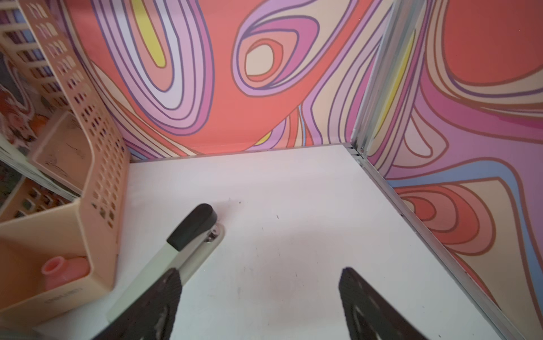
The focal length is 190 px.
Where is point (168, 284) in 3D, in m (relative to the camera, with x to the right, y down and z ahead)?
(-0.041, 0.047, 0.083)

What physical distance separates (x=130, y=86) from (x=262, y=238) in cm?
38.1

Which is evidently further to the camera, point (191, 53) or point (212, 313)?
point (191, 53)

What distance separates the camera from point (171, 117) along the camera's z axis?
1.402ft

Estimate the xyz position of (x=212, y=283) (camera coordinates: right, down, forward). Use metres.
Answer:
(-0.064, 0.136, 0.243)

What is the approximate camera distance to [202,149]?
0.479 metres

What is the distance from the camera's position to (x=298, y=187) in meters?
0.370

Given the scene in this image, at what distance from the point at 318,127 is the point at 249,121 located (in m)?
0.177

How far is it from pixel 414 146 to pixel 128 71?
0.573 meters

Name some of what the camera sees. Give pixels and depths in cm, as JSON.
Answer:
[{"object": "stapler", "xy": [188, 235], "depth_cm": 23.3}]

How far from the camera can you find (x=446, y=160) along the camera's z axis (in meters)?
0.315

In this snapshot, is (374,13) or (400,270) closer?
(400,270)

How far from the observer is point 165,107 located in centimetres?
41.5

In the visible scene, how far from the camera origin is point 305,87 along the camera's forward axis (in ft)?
1.383

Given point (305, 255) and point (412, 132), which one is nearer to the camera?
point (305, 255)

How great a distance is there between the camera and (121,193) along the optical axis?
0.341m

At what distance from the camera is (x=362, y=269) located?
25.6 centimetres

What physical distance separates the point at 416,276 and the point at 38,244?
1.554ft
